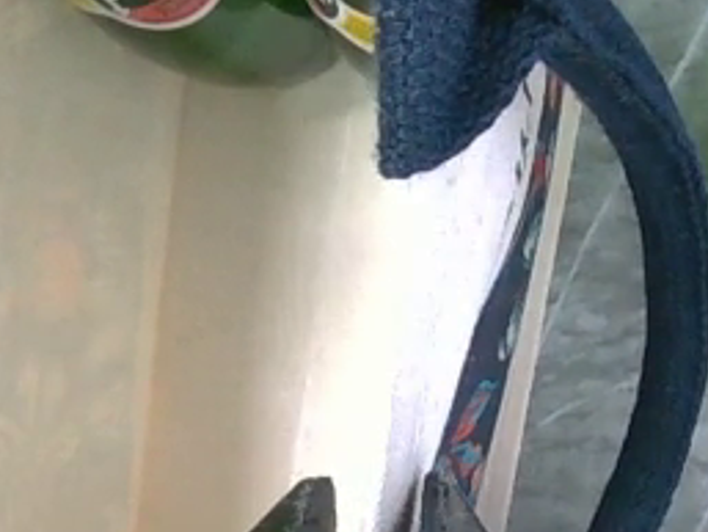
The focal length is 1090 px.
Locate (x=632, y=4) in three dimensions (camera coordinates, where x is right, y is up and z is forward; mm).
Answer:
(90, 84, 354)

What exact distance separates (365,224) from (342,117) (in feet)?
0.123

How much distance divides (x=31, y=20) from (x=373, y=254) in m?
0.135

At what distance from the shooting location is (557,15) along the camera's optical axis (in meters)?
0.121

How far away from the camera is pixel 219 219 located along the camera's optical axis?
15.36 inches

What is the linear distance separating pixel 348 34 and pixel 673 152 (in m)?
0.128

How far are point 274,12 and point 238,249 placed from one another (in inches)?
4.04

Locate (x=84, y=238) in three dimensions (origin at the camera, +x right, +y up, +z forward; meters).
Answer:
(-0.084, 0.008, 0.344)

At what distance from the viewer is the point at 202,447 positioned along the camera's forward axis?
396 millimetres

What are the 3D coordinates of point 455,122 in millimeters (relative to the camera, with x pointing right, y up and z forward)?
(10, 14, 110)

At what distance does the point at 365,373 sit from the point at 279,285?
43 mm

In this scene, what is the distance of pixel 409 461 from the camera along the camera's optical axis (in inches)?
5.35

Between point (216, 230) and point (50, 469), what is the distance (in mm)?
101

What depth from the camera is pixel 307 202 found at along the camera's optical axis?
15.07 inches

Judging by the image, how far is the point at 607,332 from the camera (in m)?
0.359

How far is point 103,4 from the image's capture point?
0.281 m

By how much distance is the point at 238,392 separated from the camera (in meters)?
0.391

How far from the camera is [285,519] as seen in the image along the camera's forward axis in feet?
0.406
